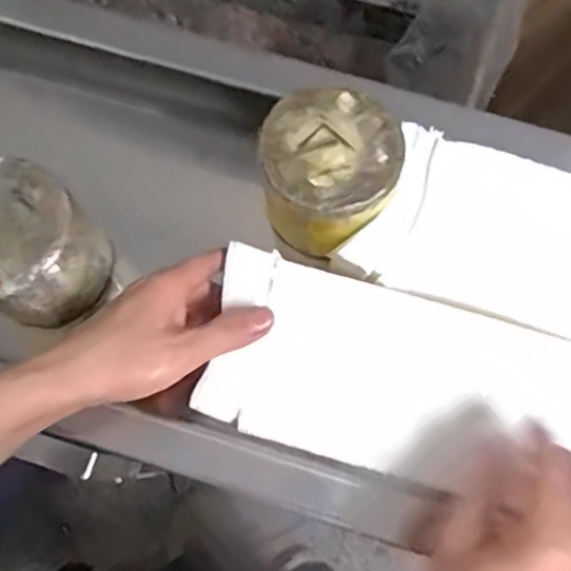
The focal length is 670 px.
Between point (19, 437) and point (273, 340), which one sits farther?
point (273, 340)

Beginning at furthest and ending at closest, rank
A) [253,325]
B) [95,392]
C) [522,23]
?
1. [522,23]
2. [253,325]
3. [95,392]

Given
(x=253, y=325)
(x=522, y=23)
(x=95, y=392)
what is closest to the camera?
(x=95, y=392)

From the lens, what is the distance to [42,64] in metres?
0.594

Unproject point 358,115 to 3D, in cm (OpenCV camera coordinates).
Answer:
(4.9, -11.2, 43.9)

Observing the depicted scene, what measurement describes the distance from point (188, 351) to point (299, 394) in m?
0.087

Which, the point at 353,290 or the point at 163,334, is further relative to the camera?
the point at 353,290

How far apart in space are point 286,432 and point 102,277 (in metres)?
0.182

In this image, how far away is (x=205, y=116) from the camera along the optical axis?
0.566 meters

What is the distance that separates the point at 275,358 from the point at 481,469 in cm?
14.6

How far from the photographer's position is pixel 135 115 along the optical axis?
0.951m

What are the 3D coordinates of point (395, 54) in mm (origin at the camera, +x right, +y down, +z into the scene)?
(176, -369, 1055)

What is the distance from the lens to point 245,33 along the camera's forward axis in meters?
1.578

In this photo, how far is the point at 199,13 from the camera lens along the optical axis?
1.586 m

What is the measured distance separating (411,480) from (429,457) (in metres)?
0.018

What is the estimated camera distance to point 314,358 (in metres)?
0.444

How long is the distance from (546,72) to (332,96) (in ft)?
1.730

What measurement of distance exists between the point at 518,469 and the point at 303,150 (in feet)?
0.765

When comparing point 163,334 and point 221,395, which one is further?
point 221,395

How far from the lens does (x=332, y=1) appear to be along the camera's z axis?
1.415 metres

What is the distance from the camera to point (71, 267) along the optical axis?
0.443 m

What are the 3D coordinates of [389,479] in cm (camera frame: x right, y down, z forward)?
(6.5, 12.1, 41.3)

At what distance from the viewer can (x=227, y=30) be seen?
1.600 m
